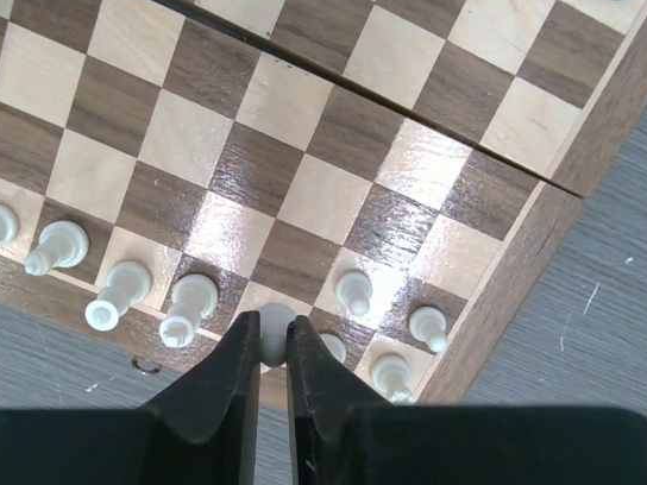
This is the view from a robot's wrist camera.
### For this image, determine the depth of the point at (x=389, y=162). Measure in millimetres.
roughly 211 mm

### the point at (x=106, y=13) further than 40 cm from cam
no

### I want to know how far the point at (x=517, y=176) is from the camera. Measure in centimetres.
roughly 21.7 cm

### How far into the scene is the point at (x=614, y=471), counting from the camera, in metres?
roughly 0.032 m

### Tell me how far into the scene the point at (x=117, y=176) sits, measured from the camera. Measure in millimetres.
roughly 205 mm

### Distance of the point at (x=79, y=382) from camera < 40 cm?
yes

